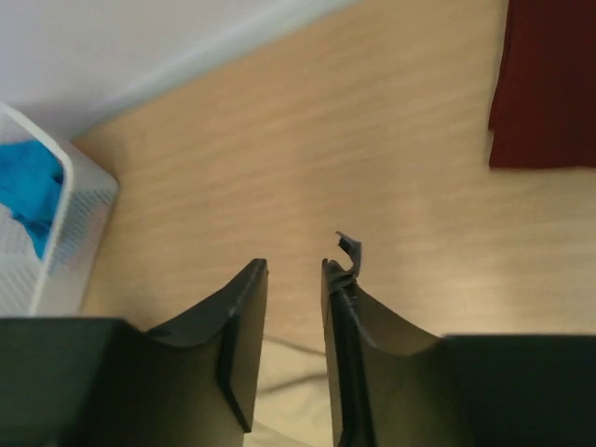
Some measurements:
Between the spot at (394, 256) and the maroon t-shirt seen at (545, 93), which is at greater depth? Farther: the spot at (394, 256)
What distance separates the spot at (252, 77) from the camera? It's about 46.8 centimetres away.
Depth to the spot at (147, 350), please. Roughly 4.2 centimetres.
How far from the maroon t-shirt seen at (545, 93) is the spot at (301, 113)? ~24.4 centimetres
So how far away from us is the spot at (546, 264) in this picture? Roughly 31.6 centimetres from the viewpoint.
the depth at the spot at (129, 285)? Depth: 59.6 centimetres.
